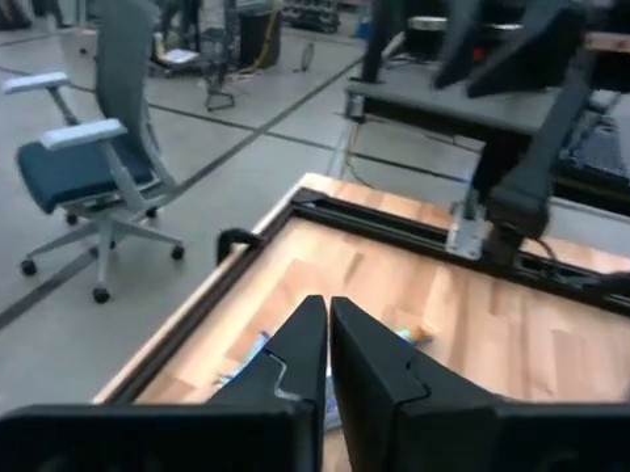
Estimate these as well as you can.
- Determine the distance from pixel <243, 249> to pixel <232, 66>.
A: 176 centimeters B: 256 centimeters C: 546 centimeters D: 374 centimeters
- D
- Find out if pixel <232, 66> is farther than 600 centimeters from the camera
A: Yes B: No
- B
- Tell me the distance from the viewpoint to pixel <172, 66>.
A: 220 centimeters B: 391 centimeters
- B
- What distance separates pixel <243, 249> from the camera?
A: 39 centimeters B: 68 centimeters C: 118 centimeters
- B
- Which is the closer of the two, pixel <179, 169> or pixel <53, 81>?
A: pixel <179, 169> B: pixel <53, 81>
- B
